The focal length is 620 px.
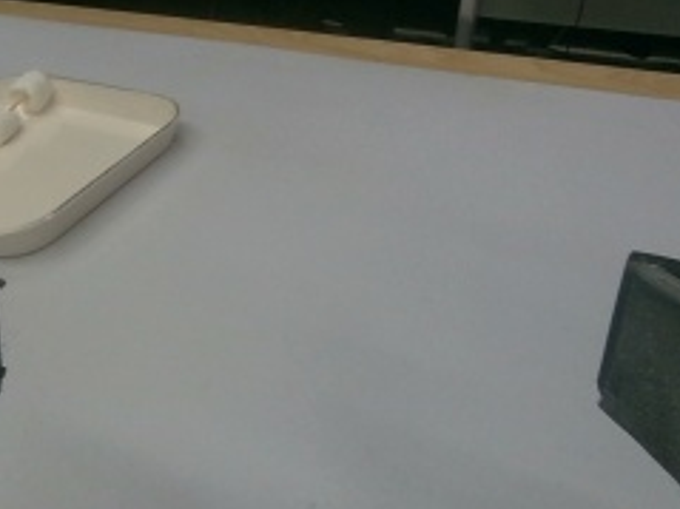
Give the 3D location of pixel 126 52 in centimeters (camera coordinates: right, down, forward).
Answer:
(-16.5, -15.7, 45.7)

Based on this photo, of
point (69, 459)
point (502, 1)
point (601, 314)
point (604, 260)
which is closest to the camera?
point (69, 459)

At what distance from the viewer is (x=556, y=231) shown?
28.7 cm

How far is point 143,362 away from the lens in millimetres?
216

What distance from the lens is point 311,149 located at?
0.342 metres

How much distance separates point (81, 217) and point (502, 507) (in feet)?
0.691

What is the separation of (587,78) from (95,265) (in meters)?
0.370

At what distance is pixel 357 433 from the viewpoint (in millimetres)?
199

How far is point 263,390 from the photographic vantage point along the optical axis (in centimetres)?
21.0

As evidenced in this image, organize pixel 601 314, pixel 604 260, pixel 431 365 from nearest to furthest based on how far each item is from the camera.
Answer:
pixel 431 365
pixel 601 314
pixel 604 260

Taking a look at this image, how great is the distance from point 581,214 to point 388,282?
0.101m

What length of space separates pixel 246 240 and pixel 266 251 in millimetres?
13

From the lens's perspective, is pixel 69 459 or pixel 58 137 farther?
pixel 58 137

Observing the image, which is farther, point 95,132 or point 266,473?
point 95,132

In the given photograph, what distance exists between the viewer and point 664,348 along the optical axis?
0.276ft

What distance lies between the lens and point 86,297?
9.49 inches

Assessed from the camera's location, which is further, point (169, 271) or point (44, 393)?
point (169, 271)

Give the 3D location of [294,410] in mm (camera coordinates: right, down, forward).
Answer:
(-16, 51, 205)

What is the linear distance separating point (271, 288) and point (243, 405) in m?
0.059

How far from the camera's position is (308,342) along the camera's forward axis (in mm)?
228

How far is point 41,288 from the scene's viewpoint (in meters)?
0.244

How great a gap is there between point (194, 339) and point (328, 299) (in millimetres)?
55

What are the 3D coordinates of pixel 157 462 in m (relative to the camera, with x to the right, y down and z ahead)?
(-0.056, 0.064, 0.186)
